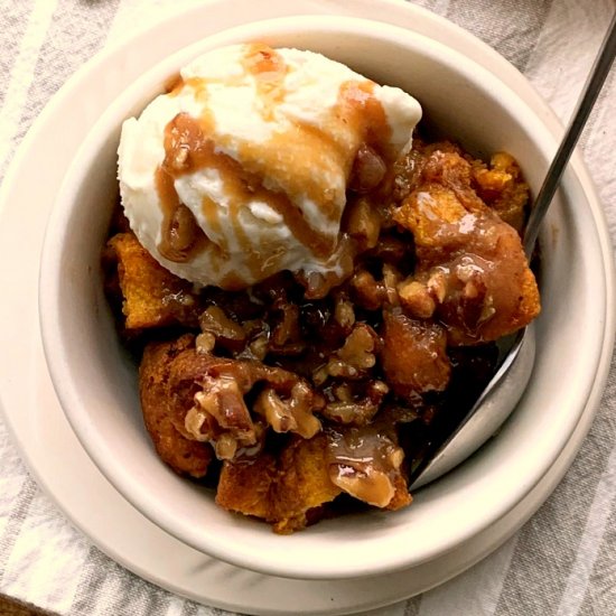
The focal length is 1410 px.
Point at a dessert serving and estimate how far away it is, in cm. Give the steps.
Location: (308, 279)
Opposite edges: (268, 47), (342, 511)
Span in pixels = √((342 - 268)² + (511 - 47)²) = 470 px
Actual span ≈ 10.8 cm
Distance from the camera = focal length × actual span / span in pixels = 1410 × 10.8 / 470 = 32.4 cm
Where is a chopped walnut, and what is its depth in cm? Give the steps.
Location: (221, 417)
Opposite edges: (206, 376), (233, 455)
Span in pixels = √((233 - 206)² + (455 - 376)²) = 83 px
Actual span ≈ 1.9 cm
Distance from the camera = focal length × actual span / span in pixels = 1410 × 1.9 / 83 = 32.3 cm
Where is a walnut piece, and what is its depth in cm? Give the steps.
Location: (290, 410)
Opposite edges: (257, 400), (319, 421)
Span in pixels = √((319 - 257)² + (421 - 400)²) = 65 px
Actual span ≈ 1.5 cm
Distance from the camera = focal length × actual span / span in pixels = 1410 × 1.5 / 65 = 32.5 cm
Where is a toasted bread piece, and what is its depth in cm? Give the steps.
Location: (466, 255)
Opposite edges: (426, 164), (502, 334)
Span in pixels = √((502 - 426)² + (334 - 164)²) = 186 px
Actual span ≈ 4.2 cm
Distance from the camera = focal length × actual span / span in pixels = 1410 × 4.2 / 186 = 31.8 cm
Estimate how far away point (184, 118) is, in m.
0.31
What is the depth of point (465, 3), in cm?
38.4
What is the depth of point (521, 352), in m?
0.34
